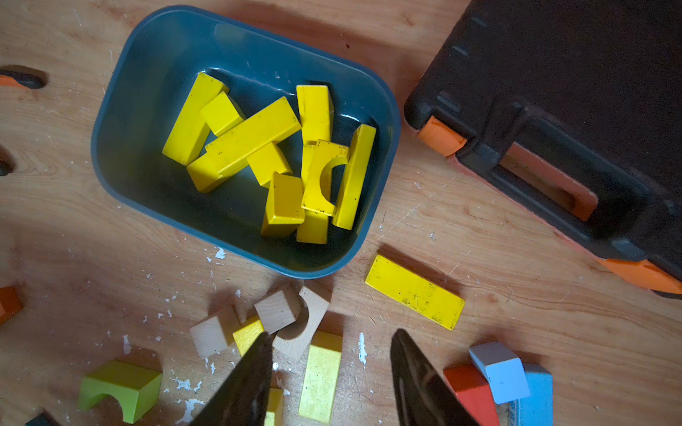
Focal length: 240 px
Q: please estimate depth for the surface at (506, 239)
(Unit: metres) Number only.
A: 0.235
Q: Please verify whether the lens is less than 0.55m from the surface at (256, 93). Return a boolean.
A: True
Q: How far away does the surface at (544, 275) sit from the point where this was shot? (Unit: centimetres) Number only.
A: 23.0
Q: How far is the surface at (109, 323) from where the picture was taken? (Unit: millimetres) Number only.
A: 264
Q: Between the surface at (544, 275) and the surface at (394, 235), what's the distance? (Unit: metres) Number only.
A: 0.145
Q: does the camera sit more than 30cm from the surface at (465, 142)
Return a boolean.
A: False
